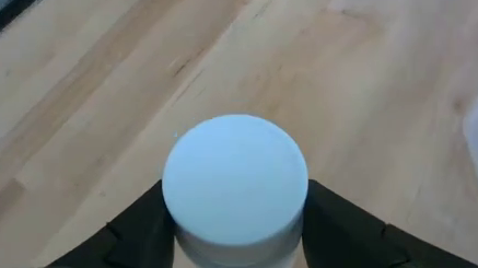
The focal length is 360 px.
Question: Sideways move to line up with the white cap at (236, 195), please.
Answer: left 0.4 centimetres

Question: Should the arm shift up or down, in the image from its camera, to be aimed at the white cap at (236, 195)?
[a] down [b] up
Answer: [b]

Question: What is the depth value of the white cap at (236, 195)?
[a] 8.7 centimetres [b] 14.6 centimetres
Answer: [a]

